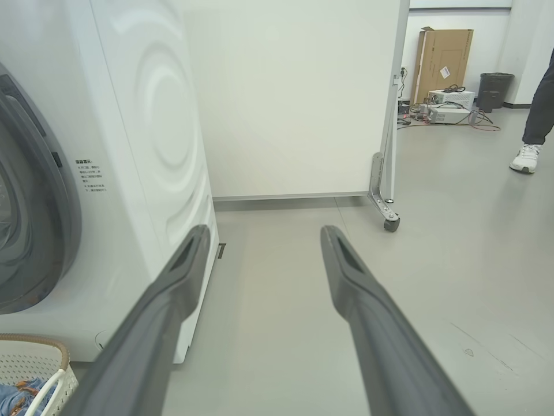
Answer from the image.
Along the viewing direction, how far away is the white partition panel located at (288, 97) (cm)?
Roughly 92.5 centimeters.

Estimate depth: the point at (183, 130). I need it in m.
The camera is 0.615 meters from the point at (183, 130).

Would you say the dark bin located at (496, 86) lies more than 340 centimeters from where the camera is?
nope

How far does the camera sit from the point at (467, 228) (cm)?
Its depth is about 100.1 centimeters.

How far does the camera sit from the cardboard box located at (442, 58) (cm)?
Roughly 267.3 centimeters from the viewpoint.

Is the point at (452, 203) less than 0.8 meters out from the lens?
nope

